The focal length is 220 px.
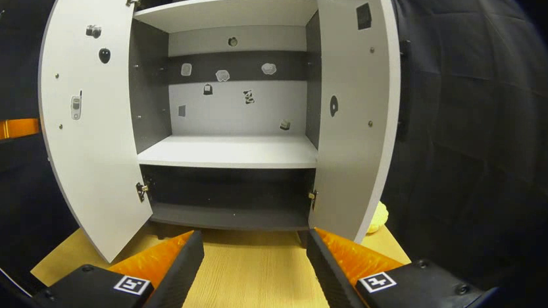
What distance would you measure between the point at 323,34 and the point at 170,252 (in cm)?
46.3

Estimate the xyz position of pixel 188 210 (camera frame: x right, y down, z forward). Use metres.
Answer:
(-0.254, 0.198, 0.578)

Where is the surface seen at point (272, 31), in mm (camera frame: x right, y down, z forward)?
(6, -464, 596)

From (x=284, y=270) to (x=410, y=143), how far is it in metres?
0.871

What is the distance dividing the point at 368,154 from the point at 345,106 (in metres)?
0.104

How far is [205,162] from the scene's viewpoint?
18.50 inches

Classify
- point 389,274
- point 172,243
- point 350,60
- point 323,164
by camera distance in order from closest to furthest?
point 389,274, point 172,243, point 350,60, point 323,164

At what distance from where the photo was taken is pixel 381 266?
86 millimetres

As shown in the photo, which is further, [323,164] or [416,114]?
[416,114]

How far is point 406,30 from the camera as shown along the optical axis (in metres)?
0.744

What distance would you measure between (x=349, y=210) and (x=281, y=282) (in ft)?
1.129

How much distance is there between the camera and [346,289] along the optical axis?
7.3 cm

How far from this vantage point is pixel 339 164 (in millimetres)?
337

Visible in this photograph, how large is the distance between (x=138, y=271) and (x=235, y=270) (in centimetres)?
50.2

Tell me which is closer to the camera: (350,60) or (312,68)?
(350,60)

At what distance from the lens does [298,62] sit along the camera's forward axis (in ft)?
2.116

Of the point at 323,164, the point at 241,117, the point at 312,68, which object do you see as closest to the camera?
the point at 323,164

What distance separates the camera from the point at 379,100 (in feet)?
0.661

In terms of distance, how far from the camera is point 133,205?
1.453 ft

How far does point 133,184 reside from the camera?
17.58 inches

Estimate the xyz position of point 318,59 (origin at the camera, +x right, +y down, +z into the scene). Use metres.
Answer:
(0.118, -0.265, 0.470)

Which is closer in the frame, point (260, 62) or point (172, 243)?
point (172, 243)

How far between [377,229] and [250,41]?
33.29 inches
